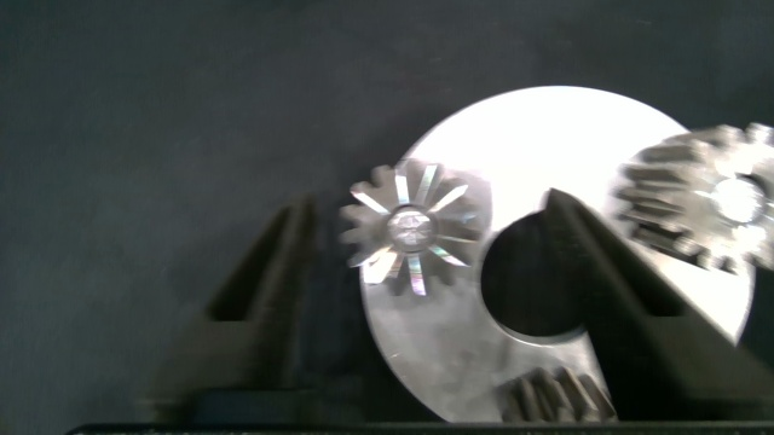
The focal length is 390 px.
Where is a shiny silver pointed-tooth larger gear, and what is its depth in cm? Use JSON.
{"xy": [699, 195], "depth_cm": 11.1}
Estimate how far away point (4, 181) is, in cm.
17.0
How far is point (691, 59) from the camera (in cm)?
13.6
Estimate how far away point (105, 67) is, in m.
0.159
